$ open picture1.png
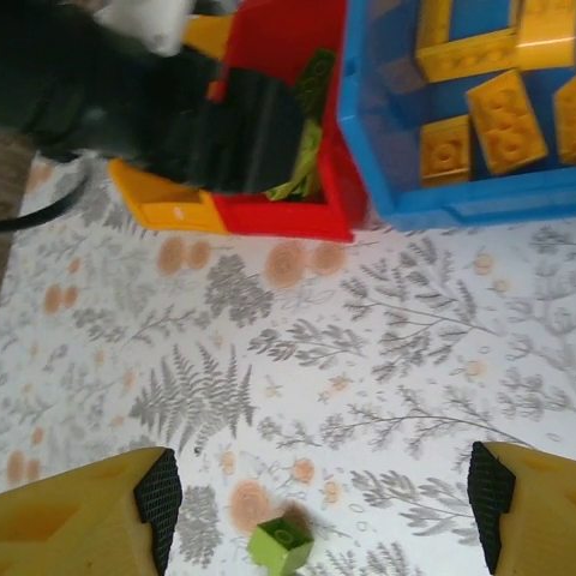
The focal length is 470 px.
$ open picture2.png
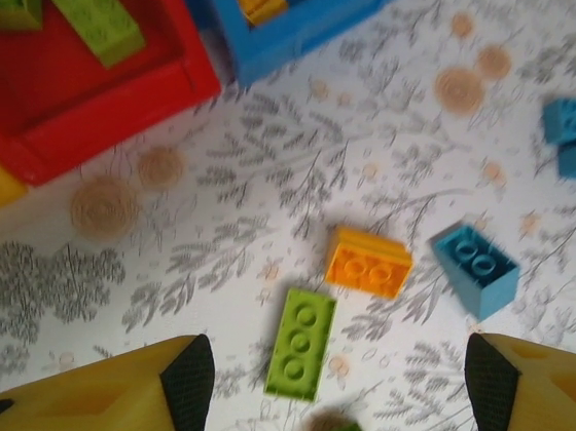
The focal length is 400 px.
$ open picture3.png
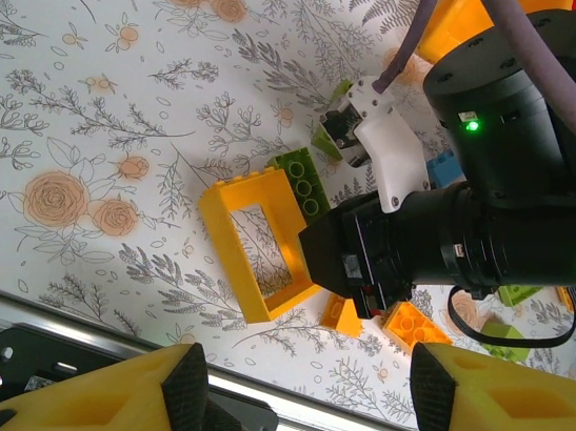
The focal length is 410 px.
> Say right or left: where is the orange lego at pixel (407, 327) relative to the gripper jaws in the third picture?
right
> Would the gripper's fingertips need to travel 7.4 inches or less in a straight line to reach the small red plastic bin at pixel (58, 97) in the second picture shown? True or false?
false
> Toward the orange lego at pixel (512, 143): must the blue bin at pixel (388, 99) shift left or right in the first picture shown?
right
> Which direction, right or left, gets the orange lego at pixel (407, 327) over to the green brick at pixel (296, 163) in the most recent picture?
left
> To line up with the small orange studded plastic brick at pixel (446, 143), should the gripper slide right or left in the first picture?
right
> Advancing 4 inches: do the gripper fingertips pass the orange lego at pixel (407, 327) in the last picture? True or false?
false
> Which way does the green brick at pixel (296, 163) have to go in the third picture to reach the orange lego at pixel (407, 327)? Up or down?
down
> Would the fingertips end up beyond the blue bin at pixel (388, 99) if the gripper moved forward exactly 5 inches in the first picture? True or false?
false
